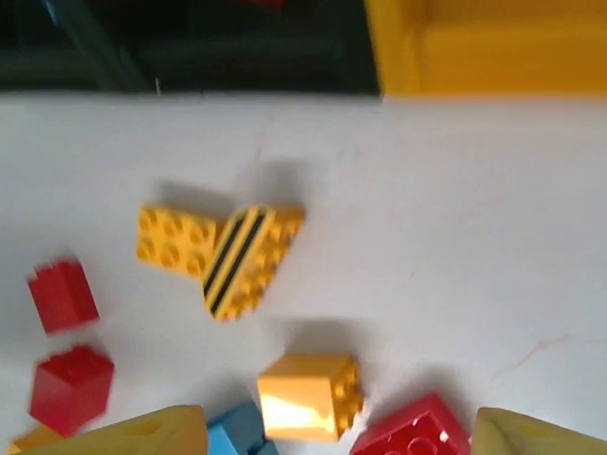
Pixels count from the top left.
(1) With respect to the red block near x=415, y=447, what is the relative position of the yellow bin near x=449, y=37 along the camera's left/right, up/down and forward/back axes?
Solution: 0.1 inches right, 6.3 inches up and 2.2 inches back
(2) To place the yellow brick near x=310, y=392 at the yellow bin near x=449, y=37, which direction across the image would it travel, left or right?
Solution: right
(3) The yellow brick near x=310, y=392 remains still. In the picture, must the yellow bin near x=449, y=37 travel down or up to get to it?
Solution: down
